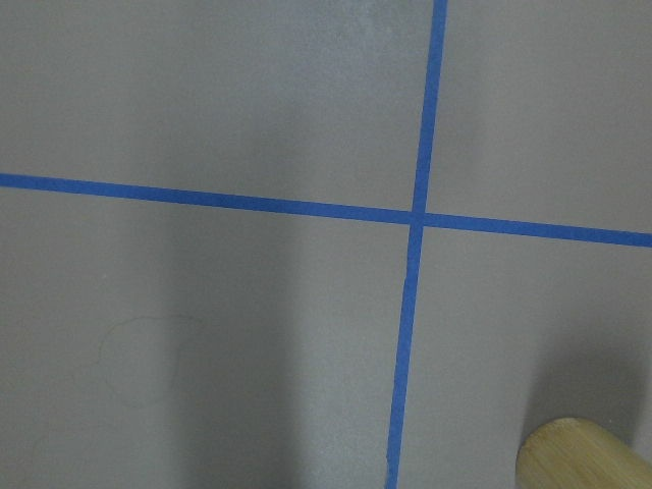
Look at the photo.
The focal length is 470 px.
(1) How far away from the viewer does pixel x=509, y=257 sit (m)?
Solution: The camera is 0.345m from pixel x=509, y=257.
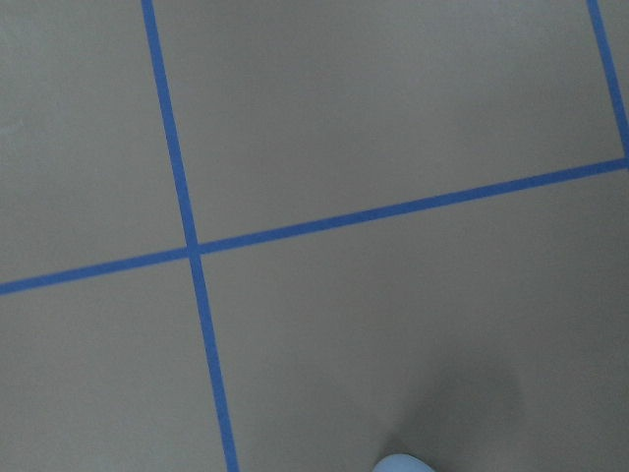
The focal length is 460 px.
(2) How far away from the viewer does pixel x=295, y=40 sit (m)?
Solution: The camera is 0.412m from pixel x=295, y=40.
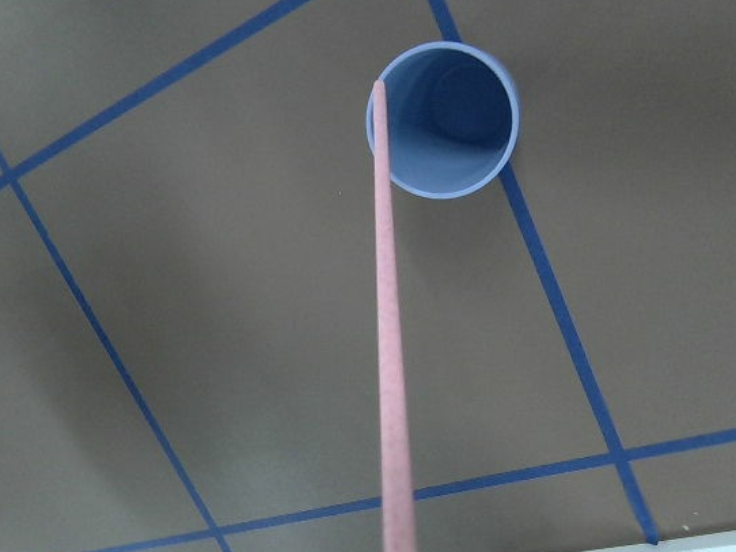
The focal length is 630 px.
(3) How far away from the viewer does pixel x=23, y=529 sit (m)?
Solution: The camera is 0.731m from pixel x=23, y=529.
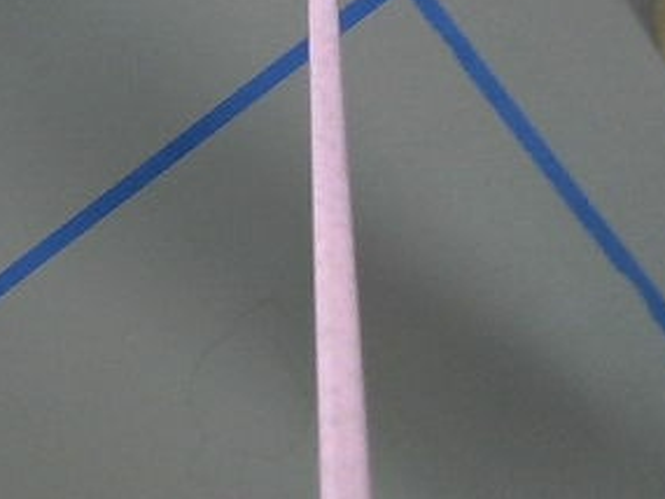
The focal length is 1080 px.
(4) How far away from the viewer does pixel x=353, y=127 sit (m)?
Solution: The camera is 0.540m from pixel x=353, y=127.
